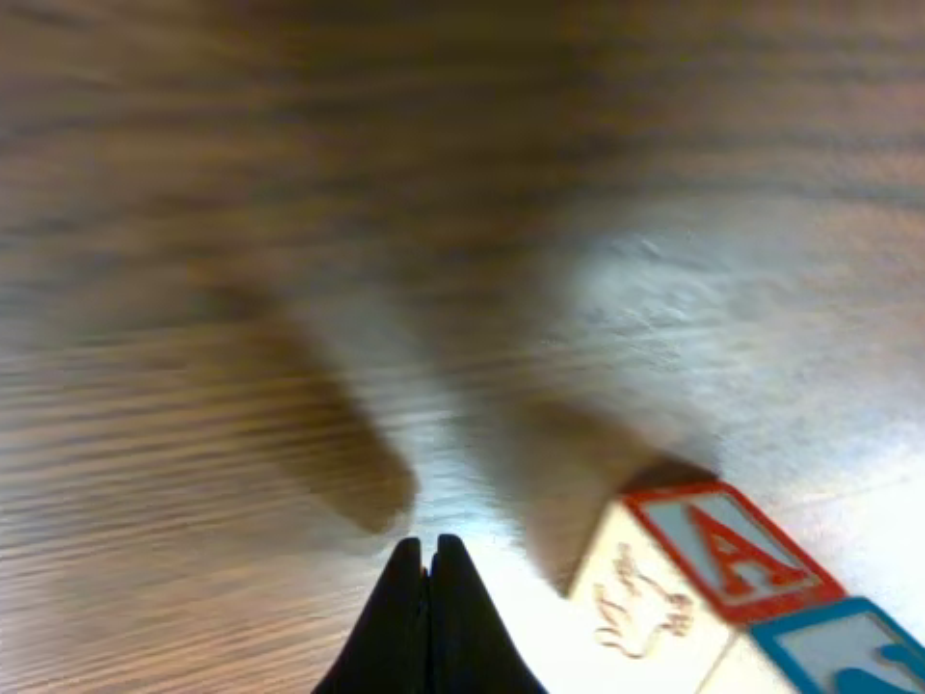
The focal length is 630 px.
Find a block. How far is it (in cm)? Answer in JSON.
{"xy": [692, 567], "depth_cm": 10.0}
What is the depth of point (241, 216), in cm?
6.7
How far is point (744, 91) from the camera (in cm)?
8.2
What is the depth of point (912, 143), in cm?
9.8
